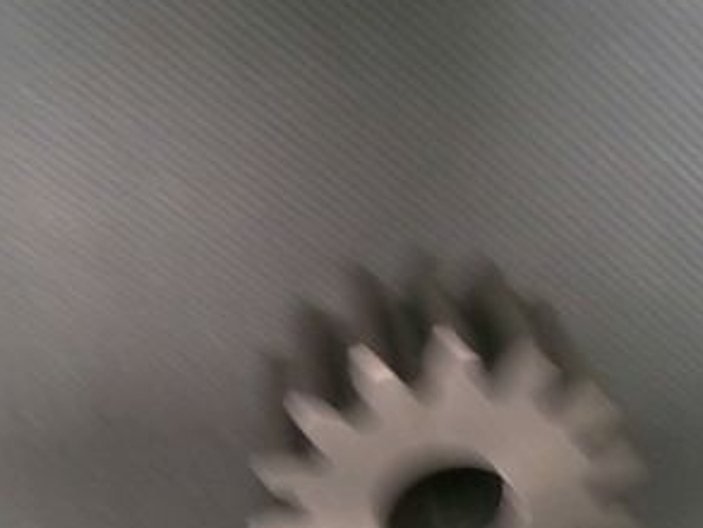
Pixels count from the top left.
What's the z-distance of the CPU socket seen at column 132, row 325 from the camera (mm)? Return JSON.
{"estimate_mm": null}
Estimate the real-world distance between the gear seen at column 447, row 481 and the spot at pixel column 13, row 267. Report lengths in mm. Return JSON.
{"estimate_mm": 57}
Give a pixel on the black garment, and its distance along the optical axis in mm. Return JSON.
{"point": null, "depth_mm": null}
